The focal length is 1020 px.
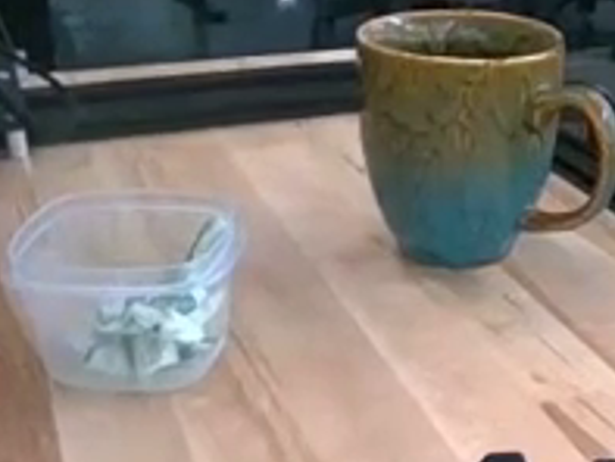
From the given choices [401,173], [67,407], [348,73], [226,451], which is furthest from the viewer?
[348,73]

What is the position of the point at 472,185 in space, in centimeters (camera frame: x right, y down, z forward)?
(8.0, -2.1, 48.4)

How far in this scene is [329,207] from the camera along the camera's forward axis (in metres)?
0.605

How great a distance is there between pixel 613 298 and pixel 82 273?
0.819 feet

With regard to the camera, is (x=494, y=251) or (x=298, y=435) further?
(x=494, y=251)

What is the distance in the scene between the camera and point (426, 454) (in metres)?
0.379

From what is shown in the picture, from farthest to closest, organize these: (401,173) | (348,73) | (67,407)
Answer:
(348,73) → (401,173) → (67,407)

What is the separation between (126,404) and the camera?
0.422m

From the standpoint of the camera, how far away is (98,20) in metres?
3.547

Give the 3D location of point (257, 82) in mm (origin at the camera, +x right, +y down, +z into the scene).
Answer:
(-33, -109, 788)

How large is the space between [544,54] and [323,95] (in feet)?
1.064

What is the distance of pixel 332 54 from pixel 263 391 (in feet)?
1.593

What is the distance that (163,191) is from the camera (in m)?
0.632

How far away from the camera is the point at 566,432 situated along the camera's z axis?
0.389 m

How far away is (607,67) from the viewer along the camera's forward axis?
3.661 m

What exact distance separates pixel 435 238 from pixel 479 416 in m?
0.128

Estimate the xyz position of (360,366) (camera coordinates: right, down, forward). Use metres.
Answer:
(0.024, 0.059, 0.441)

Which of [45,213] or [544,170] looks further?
[544,170]

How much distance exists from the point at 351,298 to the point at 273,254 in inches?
2.56

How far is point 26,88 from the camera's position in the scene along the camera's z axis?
74.9 centimetres

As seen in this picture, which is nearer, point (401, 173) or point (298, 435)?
point (298, 435)

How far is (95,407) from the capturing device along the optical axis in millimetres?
420
